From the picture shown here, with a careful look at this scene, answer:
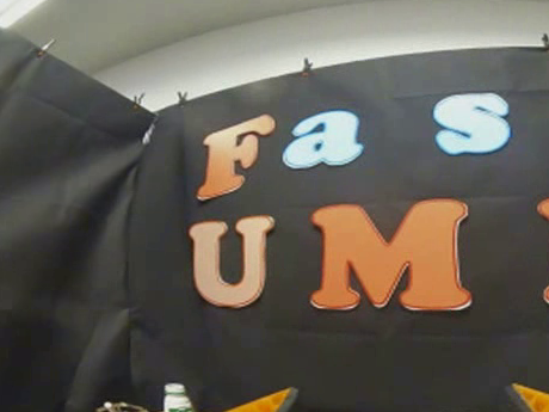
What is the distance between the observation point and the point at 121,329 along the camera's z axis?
1.20 metres

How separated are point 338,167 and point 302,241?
0.741ft

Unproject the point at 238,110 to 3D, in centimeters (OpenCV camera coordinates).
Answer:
(-13.2, -34.5, 121.8)

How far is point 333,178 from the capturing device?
955 millimetres

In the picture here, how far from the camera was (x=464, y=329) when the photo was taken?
2.251 ft

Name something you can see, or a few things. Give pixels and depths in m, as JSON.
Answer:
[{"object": "green label", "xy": [178, 411], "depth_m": 0.683}]

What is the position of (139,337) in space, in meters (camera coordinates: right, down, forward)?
(-0.475, 0.454, 1.168)

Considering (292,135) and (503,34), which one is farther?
(503,34)

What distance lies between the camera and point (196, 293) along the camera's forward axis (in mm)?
1100

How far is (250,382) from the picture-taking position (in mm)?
911

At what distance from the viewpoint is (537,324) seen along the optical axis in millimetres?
610

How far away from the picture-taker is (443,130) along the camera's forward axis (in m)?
0.86

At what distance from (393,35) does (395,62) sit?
83.6cm

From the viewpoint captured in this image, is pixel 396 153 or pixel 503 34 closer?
pixel 396 153

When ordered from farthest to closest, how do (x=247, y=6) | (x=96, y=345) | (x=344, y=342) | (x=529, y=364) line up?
(x=247, y=6), (x=96, y=345), (x=344, y=342), (x=529, y=364)

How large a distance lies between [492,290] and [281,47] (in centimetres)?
170.9

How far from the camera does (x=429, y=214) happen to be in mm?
801

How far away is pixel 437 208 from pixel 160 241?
835mm
